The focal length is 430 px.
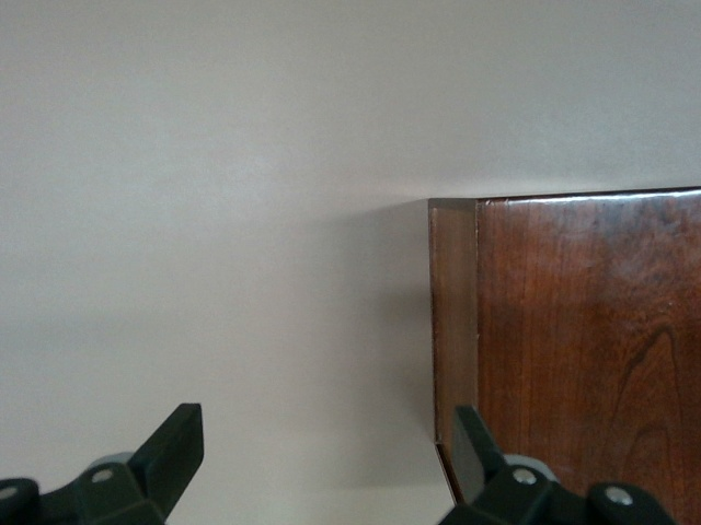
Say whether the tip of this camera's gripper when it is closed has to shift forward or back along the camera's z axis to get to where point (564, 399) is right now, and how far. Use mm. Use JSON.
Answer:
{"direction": "forward", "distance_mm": 200}

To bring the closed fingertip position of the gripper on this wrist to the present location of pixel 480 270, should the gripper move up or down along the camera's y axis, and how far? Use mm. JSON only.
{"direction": "up", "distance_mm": 59}

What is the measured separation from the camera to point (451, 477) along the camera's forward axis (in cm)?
50.6

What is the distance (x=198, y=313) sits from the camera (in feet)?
1.86

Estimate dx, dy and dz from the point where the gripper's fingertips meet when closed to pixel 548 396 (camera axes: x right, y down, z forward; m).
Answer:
(0.178, 0.049, 0.199)

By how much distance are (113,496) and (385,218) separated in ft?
1.56

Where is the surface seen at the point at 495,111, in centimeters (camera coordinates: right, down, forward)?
(17.8, -19.6, 53.0)

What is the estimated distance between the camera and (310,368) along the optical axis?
1.907 ft

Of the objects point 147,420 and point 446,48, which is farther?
point 147,420

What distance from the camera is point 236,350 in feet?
1.89

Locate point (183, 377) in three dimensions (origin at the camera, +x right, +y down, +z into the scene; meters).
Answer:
(-0.235, 0.153, 0.583)

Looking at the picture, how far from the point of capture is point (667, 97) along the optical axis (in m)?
0.53

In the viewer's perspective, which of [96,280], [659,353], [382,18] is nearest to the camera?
[659,353]

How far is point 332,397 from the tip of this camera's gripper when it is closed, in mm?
440

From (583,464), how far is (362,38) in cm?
51.5

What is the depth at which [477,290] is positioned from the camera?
0.35 metres

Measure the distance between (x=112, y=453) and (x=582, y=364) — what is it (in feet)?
2.03

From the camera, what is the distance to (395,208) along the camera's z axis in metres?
0.55

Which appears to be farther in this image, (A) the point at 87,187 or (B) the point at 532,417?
(A) the point at 87,187

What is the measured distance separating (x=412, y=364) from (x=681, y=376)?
30.1cm

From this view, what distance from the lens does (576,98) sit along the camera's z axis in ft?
1.73

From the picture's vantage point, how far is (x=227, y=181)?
0.54 m

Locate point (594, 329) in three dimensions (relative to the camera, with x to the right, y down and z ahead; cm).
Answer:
(20.1, 5.3, 35.4)

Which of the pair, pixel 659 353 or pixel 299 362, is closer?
pixel 659 353

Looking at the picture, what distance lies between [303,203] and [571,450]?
394 mm

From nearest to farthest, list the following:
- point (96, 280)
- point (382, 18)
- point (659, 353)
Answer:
point (659, 353) < point (382, 18) < point (96, 280)

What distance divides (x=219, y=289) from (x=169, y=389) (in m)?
0.16
